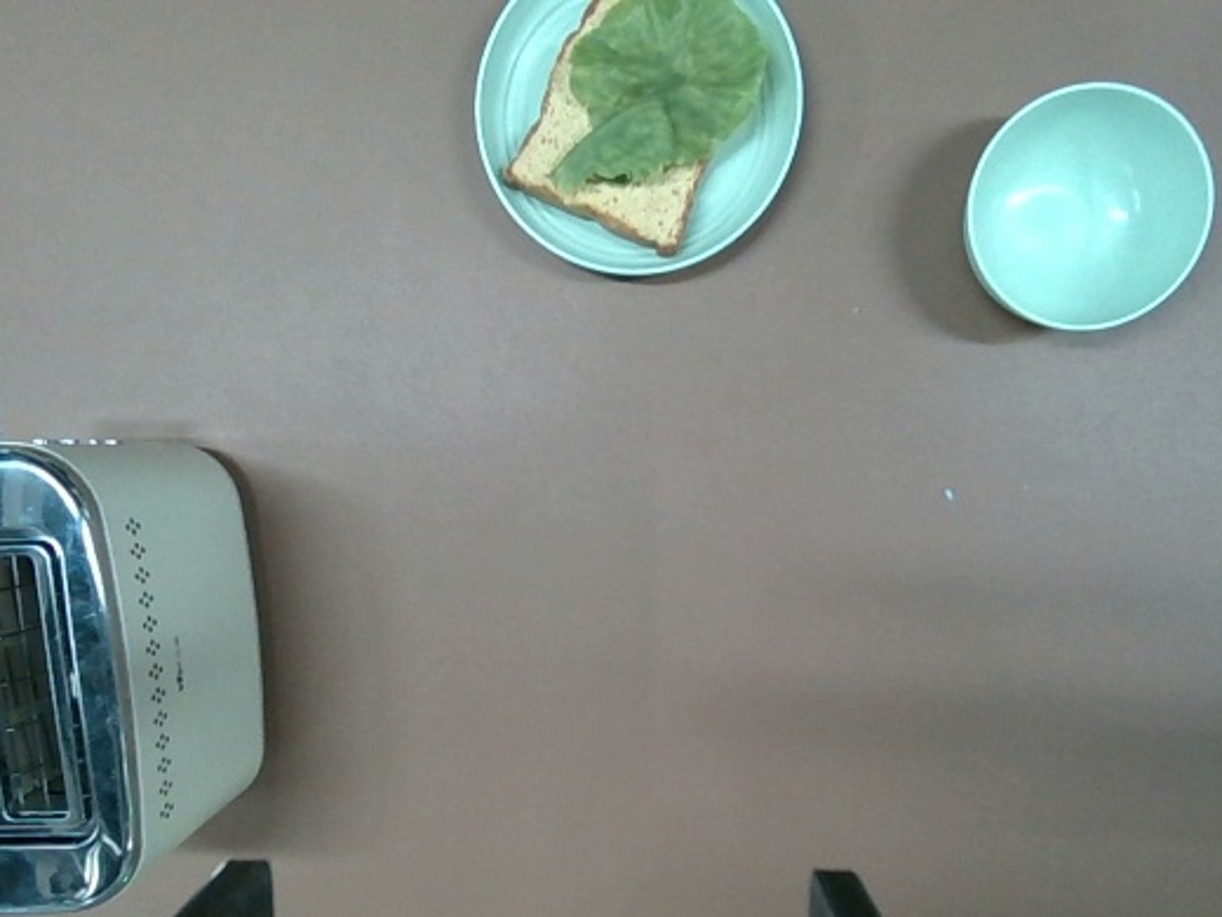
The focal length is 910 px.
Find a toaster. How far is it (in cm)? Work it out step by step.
Pixel: (88, 570)
Endpoints: (36, 439), (70, 908)
Size in pixels = √((70 − 36)² + (908 − 439)²) = 470 px
Physical size ≈ 25.8 cm
Distance = focal length × physical size ÷ size in pixels = 910 × 25.8 ÷ 470 = 50.0 cm
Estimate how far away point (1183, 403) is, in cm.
57.3
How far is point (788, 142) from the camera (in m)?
0.556
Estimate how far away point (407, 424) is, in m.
0.613
